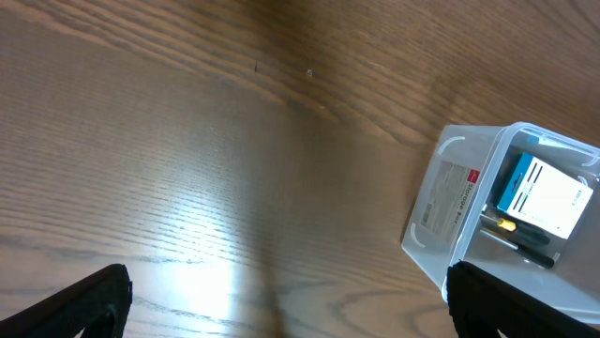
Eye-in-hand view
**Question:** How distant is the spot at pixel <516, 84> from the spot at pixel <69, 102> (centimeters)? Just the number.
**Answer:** 48.2

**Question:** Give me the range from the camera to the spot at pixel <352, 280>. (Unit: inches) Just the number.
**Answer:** 14.9

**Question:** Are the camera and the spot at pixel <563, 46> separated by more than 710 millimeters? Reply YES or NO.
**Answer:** NO

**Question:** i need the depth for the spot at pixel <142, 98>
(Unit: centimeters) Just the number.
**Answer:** 27.6

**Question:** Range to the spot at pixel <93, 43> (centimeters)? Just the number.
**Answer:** 25.7

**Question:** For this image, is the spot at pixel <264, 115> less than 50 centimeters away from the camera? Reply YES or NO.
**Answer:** YES

